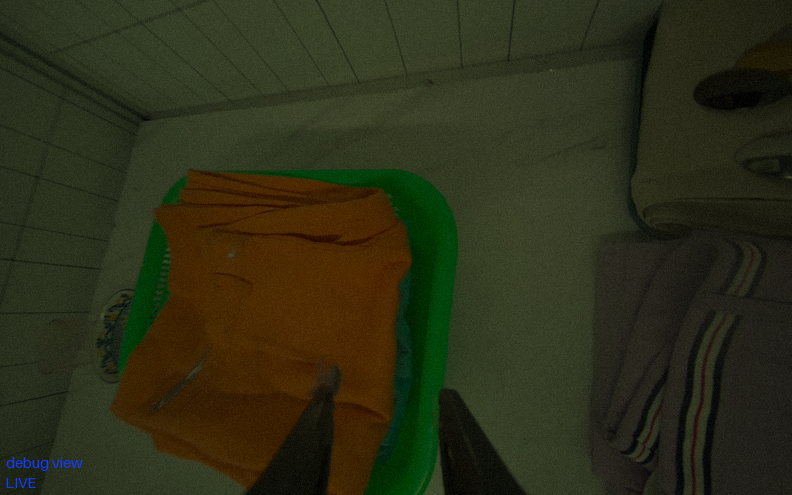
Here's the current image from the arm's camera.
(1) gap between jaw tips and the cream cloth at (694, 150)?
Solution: 317 millimeters.
